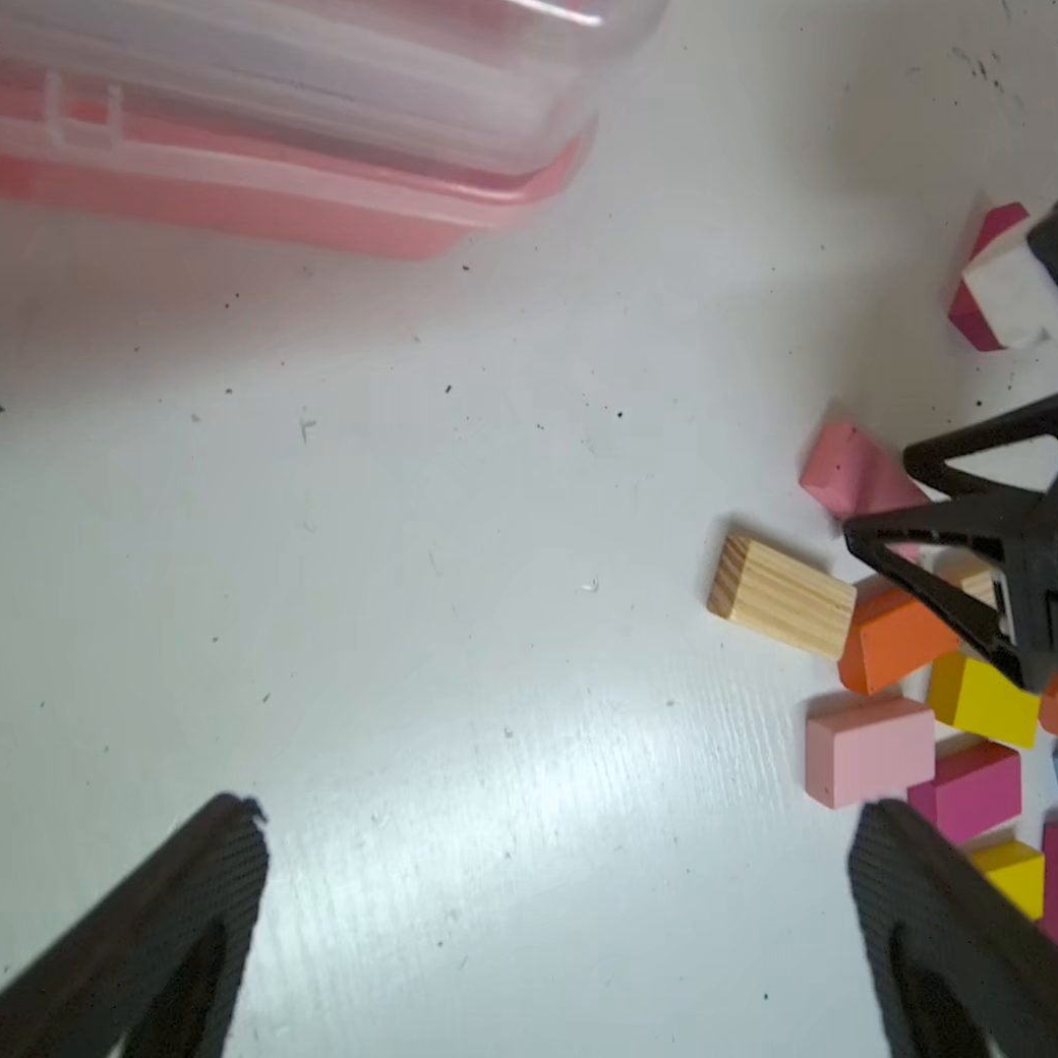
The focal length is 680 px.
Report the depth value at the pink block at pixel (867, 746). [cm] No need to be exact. 27 cm
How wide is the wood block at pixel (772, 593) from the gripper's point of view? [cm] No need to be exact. 3 cm
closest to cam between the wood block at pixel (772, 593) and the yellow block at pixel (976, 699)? The wood block
